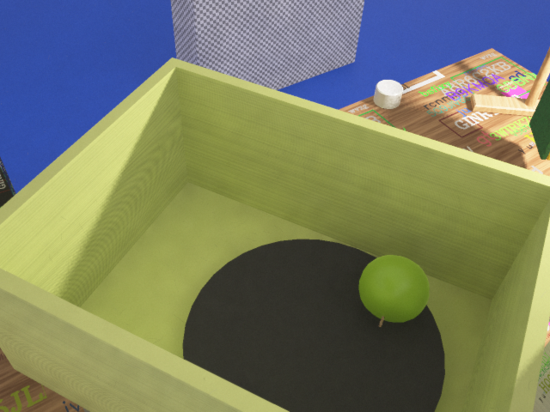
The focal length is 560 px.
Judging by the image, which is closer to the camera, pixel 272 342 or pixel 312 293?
pixel 272 342

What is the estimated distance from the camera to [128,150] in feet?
1.81

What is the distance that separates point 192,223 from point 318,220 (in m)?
0.15

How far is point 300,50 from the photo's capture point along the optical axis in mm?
2225

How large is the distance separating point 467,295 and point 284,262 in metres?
0.20

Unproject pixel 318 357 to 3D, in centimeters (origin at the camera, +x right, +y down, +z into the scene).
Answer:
(4.1, 14.5, 53.8)

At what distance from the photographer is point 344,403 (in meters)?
0.51

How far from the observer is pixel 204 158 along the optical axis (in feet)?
2.14

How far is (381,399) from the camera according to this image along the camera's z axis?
509mm

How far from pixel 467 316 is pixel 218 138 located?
0.32m

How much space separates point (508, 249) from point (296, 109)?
242 millimetres

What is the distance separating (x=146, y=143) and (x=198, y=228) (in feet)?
0.40

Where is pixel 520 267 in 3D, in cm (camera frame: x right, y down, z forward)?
(21.5, 5.4, 49.9)

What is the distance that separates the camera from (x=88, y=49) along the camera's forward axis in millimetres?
2459

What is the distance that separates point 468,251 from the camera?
0.56 metres

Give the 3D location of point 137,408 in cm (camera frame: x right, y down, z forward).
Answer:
(-10.5, 15.5, 42.8)

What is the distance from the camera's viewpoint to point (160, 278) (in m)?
0.60

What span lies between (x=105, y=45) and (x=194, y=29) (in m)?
0.77

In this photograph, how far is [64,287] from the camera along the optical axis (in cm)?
53.1
